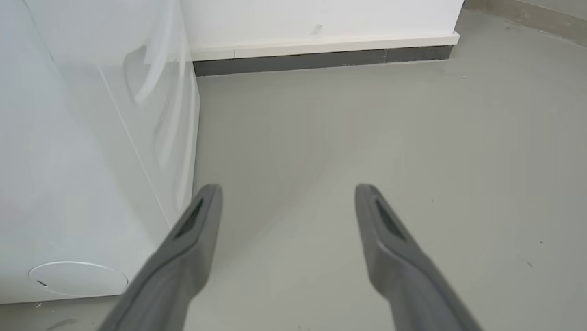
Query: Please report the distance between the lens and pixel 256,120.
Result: 31.0 in
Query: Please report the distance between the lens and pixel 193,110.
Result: 29.4 in
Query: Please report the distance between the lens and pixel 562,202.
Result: 25.1 in
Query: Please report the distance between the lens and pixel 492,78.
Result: 35.9 in
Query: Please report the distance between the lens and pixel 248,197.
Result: 24.8 in
